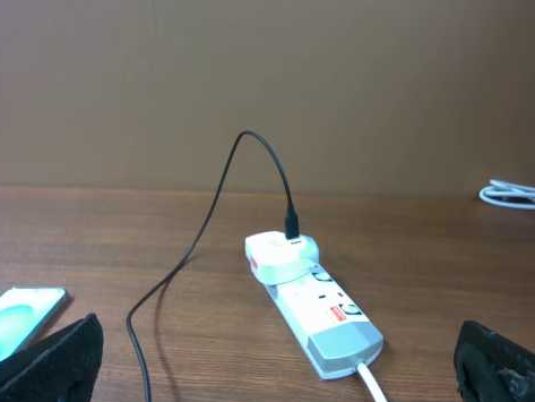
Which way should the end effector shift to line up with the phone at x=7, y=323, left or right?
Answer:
Left, judging by the image.
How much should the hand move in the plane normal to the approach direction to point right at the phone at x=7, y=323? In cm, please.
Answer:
Move the gripper 25.9 centimetres to the left and 17.6 centimetres down.
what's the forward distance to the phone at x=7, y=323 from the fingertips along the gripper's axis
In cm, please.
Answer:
Approximately 19.3 centimetres.
